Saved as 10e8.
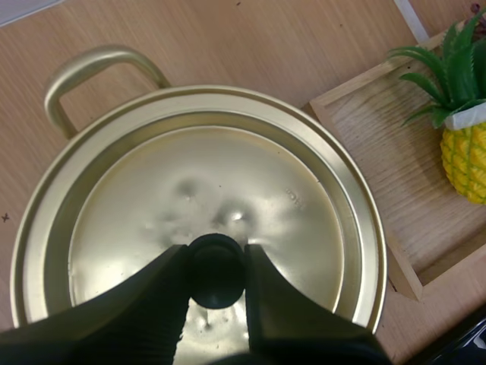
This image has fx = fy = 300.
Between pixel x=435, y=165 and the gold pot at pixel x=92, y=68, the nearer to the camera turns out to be the gold pot at pixel x=92, y=68.
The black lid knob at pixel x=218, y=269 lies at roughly twelve centimetres from the camera.
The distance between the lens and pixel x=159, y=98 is fourteen centimetres.
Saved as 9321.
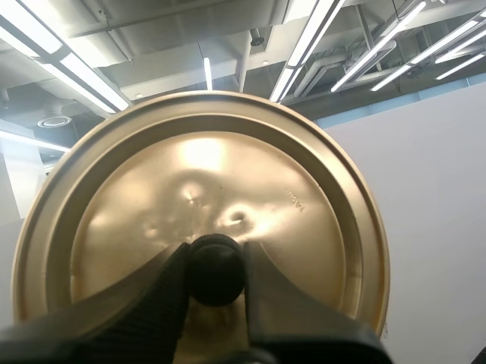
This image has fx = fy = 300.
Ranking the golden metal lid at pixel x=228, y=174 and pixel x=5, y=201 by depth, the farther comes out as pixel x=5, y=201.
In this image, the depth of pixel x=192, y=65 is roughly three hundred nineteen centimetres.
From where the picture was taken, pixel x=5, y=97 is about two hundred ninety-one centimetres away.
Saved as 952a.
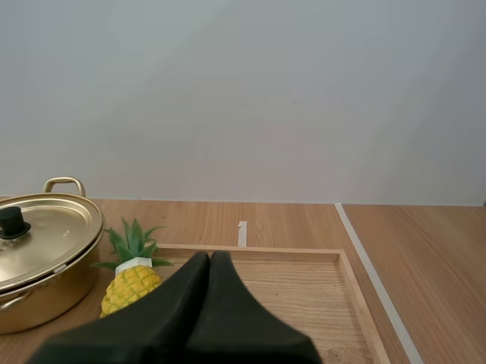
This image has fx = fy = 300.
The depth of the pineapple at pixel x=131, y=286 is twenty-six centimetres.
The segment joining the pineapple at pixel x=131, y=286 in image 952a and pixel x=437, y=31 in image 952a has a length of forty-eight centimetres.
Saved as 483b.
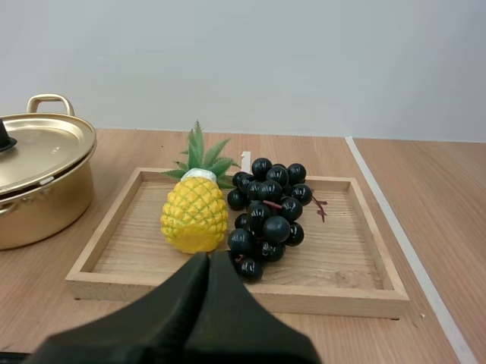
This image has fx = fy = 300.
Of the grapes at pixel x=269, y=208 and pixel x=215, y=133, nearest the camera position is the grapes at pixel x=269, y=208.
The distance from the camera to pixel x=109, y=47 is forty-two centimetres.
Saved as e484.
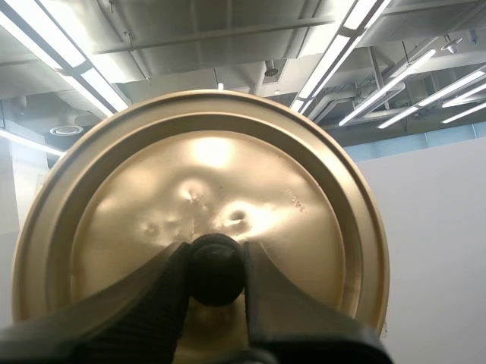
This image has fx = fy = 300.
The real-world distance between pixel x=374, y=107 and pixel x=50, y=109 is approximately four hundred twenty-five centimetres.
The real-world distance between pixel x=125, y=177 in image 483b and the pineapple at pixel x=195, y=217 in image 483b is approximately nineteen centimetres.
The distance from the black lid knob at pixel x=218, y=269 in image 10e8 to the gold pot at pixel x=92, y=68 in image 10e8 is ten centimetres.
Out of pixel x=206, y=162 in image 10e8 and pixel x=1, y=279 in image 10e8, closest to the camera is pixel x=206, y=162 in image 10e8.
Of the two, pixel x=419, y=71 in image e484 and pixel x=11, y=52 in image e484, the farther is pixel x=419, y=71 in image e484.
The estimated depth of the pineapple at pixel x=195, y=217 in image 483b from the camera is twenty-three centimetres.
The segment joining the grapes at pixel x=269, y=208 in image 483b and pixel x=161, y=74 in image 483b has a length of thirty centimetres.
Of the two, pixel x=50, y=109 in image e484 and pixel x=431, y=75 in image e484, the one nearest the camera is pixel x=50, y=109 in image e484.
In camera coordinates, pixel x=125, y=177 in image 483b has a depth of thirty-eight centimetres.
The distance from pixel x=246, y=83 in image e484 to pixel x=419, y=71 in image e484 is two hundred nineteen centimetres.
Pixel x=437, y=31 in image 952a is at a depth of thirty-nine centimetres.
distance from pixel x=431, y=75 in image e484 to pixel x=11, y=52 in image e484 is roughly five hundred nine centimetres
